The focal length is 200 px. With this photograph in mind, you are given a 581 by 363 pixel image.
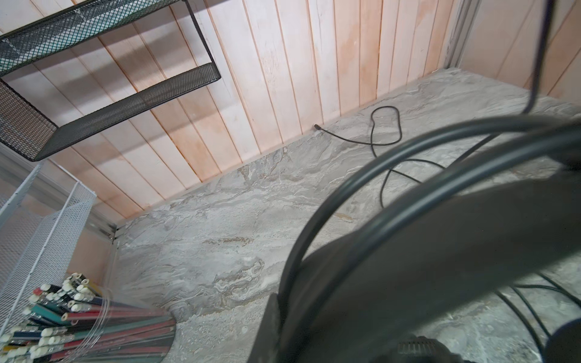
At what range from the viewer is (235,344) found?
1.079ft

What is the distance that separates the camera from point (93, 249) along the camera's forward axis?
0.53 meters

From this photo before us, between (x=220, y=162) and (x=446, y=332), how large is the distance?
0.59 m

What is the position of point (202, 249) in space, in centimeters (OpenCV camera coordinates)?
(-18.4, 13.0, 45.6)

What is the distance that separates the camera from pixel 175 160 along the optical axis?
563mm

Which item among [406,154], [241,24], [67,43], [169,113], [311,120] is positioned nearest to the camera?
[406,154]

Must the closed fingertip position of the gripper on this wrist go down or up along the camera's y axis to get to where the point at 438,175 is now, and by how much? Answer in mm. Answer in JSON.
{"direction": "up", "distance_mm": 53}

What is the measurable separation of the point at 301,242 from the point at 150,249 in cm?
53.9

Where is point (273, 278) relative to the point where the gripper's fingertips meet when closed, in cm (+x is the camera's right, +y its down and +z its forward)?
(-2.0, 10.8, 28.5)

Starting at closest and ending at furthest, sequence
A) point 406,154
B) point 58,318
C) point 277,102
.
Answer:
1. point 406,154
2. point 58,318
3. point 277,102

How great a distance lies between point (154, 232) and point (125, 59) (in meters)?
0.37

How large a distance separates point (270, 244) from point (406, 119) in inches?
19.04

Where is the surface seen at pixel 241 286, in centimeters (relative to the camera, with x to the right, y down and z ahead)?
(-8.1, 17.4, 38.4)

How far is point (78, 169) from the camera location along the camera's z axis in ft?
1.61

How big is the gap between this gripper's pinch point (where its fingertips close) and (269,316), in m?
0.02

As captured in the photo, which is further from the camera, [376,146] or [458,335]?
[376,146]

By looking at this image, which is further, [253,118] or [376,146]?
[253,118]

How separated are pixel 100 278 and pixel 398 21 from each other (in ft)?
3.32

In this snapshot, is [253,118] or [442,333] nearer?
[442,333]

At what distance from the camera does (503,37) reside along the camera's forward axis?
1.860 ft

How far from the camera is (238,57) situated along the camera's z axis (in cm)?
47.9

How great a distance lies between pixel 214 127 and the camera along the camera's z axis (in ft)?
1.80

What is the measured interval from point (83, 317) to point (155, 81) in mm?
418

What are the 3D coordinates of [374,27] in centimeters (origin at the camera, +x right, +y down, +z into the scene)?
(24.3, -40.4, 55.0)

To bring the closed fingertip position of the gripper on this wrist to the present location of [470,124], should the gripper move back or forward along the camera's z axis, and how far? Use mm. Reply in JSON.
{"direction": "back", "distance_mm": 26}

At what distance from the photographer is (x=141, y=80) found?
0.44 m

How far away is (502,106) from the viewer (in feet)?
1.67
